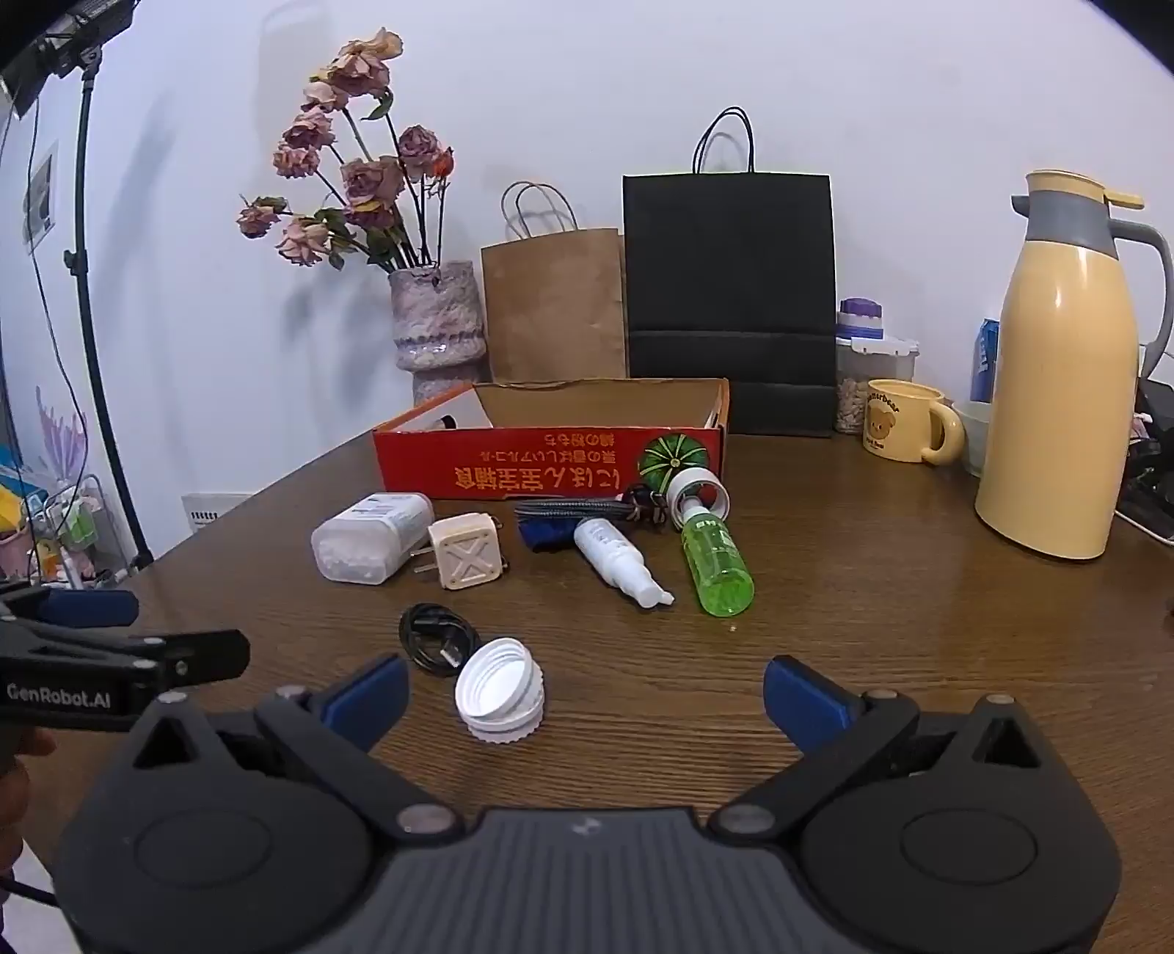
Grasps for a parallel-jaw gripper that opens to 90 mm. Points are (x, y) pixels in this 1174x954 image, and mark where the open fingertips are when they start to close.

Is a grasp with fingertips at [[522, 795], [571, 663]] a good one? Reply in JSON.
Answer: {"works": false, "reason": "slips"}

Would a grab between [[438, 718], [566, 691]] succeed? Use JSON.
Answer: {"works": true}

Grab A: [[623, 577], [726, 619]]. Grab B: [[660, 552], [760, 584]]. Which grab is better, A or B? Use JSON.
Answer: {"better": "B", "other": "slips"}

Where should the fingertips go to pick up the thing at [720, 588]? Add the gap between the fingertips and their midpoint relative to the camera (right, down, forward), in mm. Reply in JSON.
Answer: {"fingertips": [[656, 582], [764, 571]], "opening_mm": 71, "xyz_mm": [77, 29, 338]}

